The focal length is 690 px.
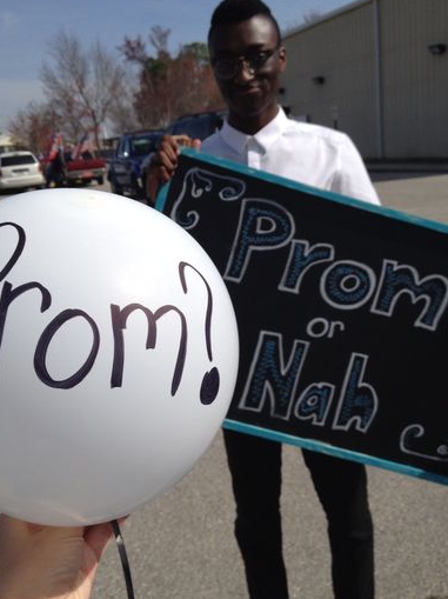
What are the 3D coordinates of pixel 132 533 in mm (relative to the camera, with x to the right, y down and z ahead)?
(-417, 1063, 3092)

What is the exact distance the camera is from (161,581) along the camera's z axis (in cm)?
271

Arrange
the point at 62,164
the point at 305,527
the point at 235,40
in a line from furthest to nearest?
1. the point at 62,164
2. the point at 305,527
3. the point at 235,40

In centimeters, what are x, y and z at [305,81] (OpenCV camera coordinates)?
(371, -993, 3176)

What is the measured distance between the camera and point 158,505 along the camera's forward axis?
3.33 metres

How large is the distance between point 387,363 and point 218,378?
3.70 feet

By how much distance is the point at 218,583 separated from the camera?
267cm

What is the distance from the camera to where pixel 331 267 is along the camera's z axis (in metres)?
2.25

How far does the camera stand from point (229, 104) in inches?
87.6

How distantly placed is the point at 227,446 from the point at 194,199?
0.83 metres

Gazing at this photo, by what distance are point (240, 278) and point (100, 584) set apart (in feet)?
4.69

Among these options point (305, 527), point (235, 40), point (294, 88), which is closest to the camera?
point (235, 40)

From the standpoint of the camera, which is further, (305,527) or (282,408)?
(305,527)

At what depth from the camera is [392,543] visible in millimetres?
2844

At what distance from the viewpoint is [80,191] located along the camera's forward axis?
1334 mm

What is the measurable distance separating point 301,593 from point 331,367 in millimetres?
944

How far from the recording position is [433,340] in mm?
2272

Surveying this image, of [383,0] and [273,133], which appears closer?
[273,133]

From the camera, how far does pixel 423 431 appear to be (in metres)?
2.32

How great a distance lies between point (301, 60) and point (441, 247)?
103 ft

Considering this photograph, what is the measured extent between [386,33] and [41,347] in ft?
88.4

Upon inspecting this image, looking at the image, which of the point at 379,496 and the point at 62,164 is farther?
the point at 62,164

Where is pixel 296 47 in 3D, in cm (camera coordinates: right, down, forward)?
(335, -1155, 3196)
